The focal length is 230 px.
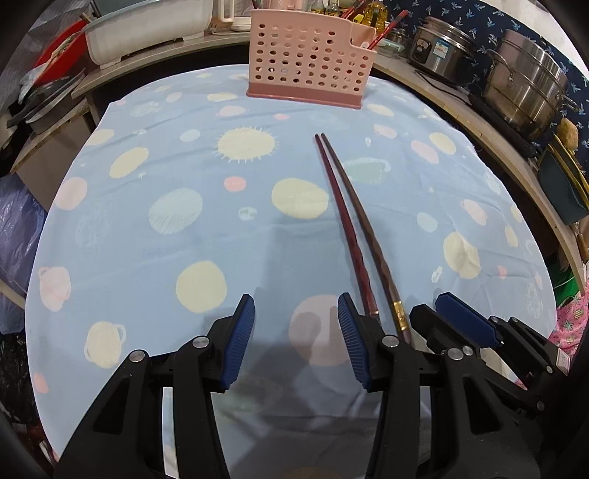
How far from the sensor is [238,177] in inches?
7.65

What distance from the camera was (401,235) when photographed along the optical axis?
18.0cm

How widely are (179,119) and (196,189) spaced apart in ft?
0.491

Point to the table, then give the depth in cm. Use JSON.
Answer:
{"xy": [147, 235], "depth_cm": 15.1}

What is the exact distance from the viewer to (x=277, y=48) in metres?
0.233

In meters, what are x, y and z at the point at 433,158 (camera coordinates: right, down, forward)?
(0.199, -0.116, 0.265)

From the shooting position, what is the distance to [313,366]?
0.119 metres

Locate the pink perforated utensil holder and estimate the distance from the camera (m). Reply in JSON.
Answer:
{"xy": [309, 62], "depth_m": 0.250}

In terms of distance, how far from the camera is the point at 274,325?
5.16 inches

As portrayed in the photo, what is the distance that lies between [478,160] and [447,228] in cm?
26.9

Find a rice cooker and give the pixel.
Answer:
(437, 48)

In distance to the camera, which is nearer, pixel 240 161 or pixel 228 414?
pixel 228 414

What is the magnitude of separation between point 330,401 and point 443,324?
0.079 metres

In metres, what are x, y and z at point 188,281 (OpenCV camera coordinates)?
(-0.071, 0.028, 0.138)

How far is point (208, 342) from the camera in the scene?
0.251 feet

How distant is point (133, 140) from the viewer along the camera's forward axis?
21.6 cm

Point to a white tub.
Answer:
(147, 33)

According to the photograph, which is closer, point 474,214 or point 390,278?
point 390,278

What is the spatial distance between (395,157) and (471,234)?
12.9 cm

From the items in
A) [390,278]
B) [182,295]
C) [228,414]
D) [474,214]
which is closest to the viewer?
[228,414]

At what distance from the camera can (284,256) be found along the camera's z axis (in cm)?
15.8
